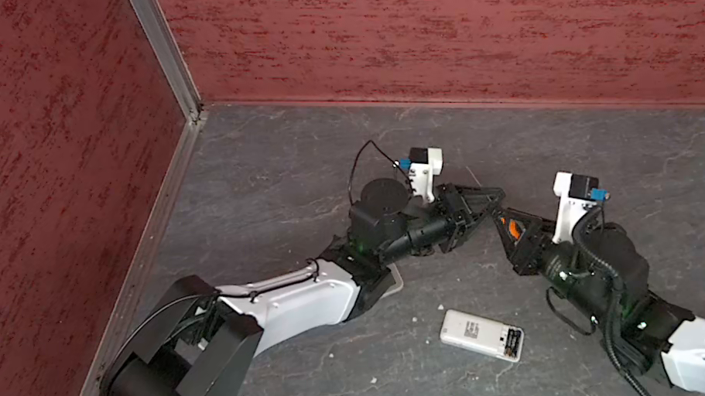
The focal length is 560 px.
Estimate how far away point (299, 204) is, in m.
1.078
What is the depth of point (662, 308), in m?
0.633
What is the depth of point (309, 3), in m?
1.068
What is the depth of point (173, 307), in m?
0.459
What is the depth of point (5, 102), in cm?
73.1
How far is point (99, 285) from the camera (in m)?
0.943
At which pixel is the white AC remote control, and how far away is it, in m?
(500, 339), 0.888 m
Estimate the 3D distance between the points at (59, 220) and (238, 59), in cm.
47.7
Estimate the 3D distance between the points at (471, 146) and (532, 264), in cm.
49.1
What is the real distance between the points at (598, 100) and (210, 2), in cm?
84.1
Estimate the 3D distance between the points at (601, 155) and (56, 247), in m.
0.973
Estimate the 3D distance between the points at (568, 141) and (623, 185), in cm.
14.7
